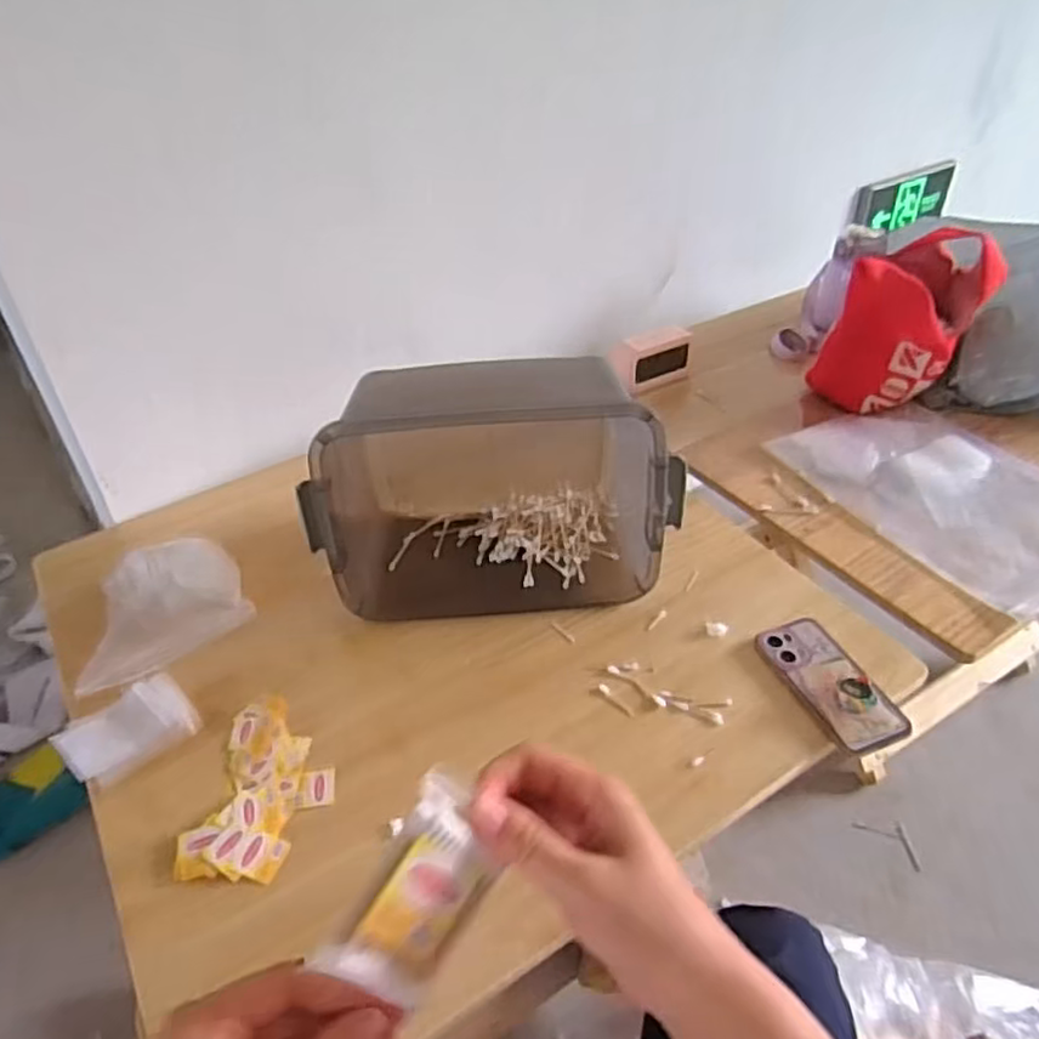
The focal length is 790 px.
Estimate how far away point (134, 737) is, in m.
0.797
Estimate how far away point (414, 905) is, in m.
0.330
